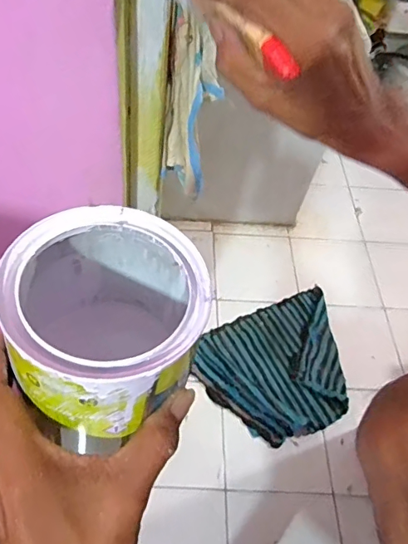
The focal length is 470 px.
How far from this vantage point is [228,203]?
183.9cm

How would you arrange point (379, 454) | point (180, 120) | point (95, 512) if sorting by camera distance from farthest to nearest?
point (180, 120), point (379, 454), point (95, 512)

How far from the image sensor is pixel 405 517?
397mm

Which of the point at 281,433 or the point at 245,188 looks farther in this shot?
the point at 245,188

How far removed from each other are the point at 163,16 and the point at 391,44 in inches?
88.55

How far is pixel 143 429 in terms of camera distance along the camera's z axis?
0.814 ft

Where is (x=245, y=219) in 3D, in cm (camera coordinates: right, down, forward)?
(16.2, -20.9, 187.2)

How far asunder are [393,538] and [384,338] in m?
1.310

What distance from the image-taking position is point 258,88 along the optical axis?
11.45 inches

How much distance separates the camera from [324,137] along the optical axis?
1.026 ft

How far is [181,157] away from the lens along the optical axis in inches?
21.10

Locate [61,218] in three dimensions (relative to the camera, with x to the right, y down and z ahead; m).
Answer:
(-0.078, -0.030, 0.251)

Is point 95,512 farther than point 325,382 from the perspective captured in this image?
No

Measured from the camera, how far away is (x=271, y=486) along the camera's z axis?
136.0 centimetres

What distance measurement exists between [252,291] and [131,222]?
4.767 ft

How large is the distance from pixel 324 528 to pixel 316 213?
1.067 m

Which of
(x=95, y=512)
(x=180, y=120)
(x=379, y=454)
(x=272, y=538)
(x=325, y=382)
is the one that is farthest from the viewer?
(x=325, y=382)

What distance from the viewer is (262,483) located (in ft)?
4.465

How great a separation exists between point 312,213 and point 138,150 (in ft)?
4.798

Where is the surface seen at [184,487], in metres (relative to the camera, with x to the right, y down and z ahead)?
(-0.055, 0.581, 1.332)

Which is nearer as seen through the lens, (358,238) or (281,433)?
(281,433)

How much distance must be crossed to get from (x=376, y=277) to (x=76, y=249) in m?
1.665

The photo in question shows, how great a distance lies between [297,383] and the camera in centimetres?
150.9
